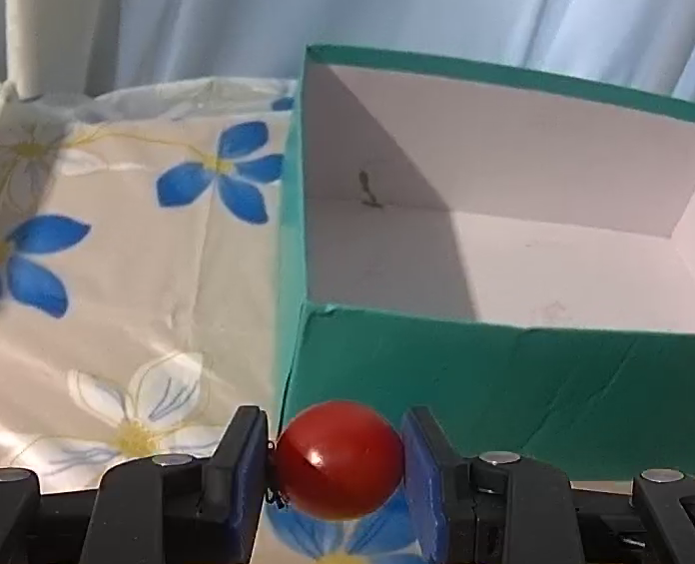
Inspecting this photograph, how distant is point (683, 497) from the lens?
9.1 centimetres

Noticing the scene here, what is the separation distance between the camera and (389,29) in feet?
2.035

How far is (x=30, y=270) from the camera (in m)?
0.392

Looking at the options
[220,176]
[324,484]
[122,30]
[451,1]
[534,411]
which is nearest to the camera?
[324,484]

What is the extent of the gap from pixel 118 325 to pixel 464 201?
23.8cm

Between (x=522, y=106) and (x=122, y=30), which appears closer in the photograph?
(x=522, y=106)

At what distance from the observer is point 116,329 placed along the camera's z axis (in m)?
0.373

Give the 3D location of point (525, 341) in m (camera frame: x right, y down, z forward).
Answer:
(0.066, 0.022, 0.273)

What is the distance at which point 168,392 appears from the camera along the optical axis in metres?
0.351

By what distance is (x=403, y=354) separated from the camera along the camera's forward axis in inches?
10.88

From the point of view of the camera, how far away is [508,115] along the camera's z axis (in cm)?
44.4

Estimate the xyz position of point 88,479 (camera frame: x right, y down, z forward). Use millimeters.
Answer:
(-113, 88, 308)

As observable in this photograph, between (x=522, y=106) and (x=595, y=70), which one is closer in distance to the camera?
(x=522, y=106)

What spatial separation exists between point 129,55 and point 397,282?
0.306m

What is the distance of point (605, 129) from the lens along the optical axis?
45.2 cm

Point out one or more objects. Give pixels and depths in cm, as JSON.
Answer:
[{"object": "red cherry tomato", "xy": [338, 458], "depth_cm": 13.5}, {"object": "teal box", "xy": [578, 385], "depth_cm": 29.4}]

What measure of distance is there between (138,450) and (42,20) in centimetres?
33.4

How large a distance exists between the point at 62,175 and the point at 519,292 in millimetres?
298
